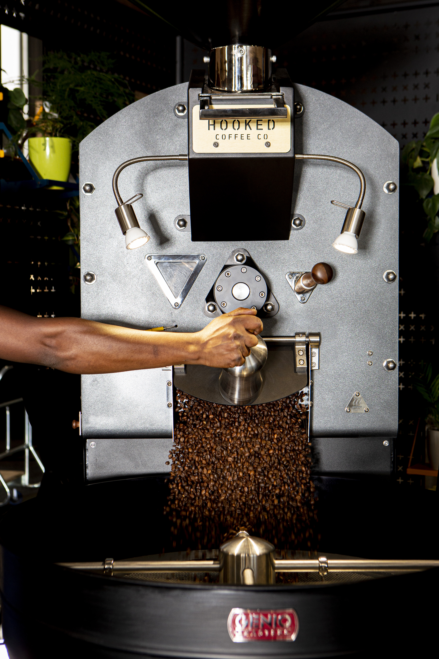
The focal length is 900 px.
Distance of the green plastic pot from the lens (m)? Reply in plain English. The green plastic pot is at a depth of 2.5 m.
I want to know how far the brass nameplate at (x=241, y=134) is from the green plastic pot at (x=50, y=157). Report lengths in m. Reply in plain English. Taking depth into account, the brass nameplate at (x=241, y=134) and the green plastic pot at (x=50, y=157) are 1.1 m apart.
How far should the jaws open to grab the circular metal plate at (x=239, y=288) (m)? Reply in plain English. The physical width of the circular metal plate at (x=239, y=288) comes out to 0.1 m.
